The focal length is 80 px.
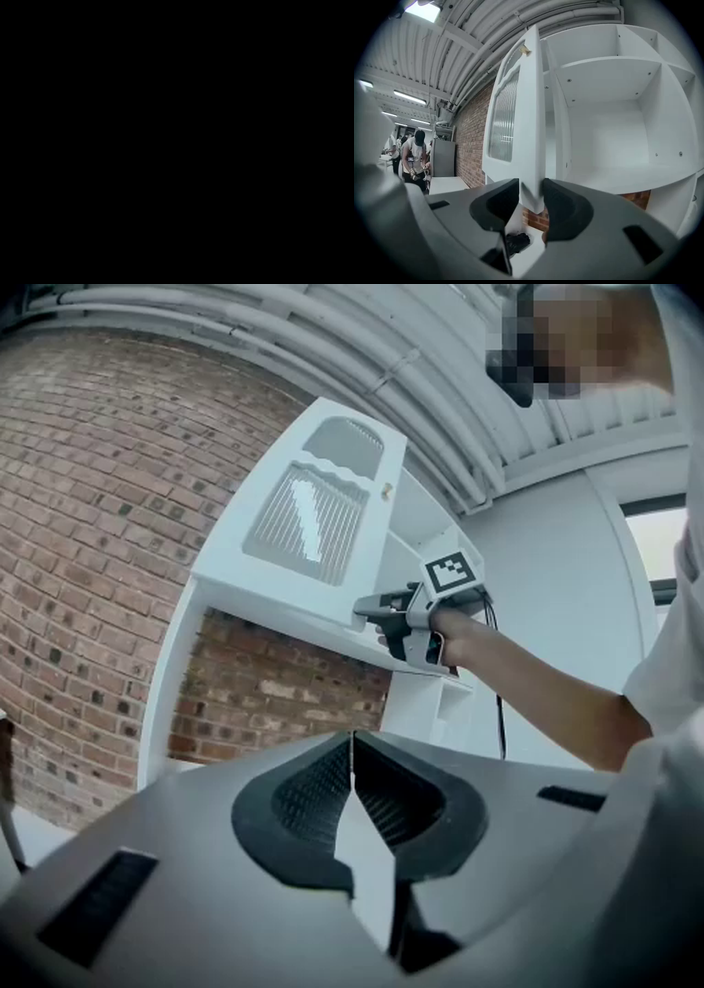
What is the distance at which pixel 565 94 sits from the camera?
1.027 ft

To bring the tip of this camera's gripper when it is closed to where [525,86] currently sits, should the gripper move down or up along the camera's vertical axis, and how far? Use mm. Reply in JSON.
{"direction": "up", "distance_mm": 144}

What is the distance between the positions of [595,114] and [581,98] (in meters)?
0.106

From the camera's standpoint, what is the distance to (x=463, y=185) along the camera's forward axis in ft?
3.311

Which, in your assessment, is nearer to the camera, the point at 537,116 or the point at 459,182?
the point at 537,116

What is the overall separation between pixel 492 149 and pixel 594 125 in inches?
16.93

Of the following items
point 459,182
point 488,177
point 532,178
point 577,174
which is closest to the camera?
point 532,178

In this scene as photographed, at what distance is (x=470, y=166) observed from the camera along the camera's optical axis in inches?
42.07

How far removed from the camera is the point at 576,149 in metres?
0.356

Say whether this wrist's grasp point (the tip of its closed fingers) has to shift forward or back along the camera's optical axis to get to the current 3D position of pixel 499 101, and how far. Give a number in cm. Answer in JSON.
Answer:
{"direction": "forward", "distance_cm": 14.4}

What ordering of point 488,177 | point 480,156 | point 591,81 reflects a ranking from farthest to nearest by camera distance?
1. point 480,156
2. point 488,177
3. point 591,81

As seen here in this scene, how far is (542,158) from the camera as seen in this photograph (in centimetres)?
10.6

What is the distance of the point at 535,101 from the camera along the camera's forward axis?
115 millimetres

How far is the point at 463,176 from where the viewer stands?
3.962 ft

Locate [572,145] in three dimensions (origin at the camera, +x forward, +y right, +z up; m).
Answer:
(0.369, 0.201, -0.037)

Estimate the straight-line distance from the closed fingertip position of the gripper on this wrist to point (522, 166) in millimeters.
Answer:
16

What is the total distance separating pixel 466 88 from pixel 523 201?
2023 mm

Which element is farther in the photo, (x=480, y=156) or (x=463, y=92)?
(x=463, y=92)

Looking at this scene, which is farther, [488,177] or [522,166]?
[488,177]

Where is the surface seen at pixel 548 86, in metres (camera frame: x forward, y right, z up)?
(0.273, 0.067, 0.190)

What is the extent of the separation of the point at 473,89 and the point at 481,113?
774mm

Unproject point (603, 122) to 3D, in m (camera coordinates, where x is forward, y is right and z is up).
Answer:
(0.300, 0.333, 0.070)

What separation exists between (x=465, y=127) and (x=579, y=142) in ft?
6.337

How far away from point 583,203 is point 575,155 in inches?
14.03

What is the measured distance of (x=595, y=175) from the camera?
11.77 inches

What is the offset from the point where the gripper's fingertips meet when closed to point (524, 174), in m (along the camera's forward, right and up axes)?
(0.005, -0.002, 0.002)

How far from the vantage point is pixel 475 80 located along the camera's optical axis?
114.2 cm
